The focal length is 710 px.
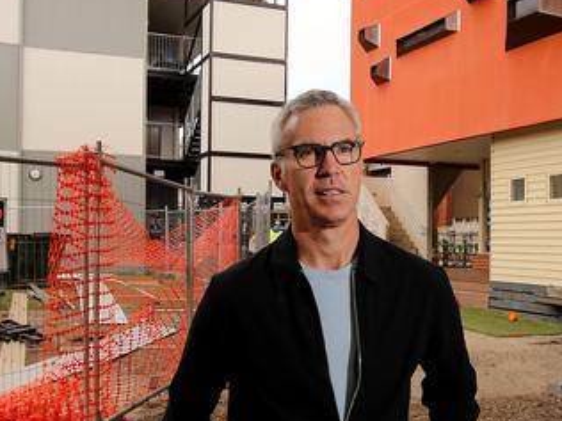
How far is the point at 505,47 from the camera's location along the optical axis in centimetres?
1464

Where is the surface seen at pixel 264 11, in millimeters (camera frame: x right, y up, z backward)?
(-657, 8128, -29689)

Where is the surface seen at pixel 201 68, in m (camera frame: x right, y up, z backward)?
(-3.17, 5.73, -29.38)

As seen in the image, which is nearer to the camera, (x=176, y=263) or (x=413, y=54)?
(x=176, y=263)

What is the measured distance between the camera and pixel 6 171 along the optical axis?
2123cm

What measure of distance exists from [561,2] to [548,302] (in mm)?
5847

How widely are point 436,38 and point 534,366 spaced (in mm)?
9769

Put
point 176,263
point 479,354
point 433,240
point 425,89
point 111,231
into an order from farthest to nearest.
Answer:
1. point 433,240
2. point 425,89
3. point 479,354
4. point 176,263
5. point 111,231

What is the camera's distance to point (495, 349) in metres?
11.1

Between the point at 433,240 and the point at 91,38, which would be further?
the point at 91,38

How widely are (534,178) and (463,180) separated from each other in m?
9.20

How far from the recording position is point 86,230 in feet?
17.9

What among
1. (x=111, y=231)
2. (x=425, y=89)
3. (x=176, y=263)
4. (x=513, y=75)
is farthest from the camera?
(x=425, y=89)

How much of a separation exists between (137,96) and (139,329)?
2072cm

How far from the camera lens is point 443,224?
2300cm

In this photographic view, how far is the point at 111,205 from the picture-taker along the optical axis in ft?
19.8

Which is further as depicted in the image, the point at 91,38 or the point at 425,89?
the point at 91,38

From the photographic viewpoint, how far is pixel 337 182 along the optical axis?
1.76m

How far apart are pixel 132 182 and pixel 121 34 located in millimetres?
6217

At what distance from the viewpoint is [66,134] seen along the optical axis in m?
26.1

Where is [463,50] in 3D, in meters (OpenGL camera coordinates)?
(4.14, 3.62, -16.15)

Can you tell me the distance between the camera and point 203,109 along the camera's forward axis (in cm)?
2864

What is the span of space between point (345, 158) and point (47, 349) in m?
5.28
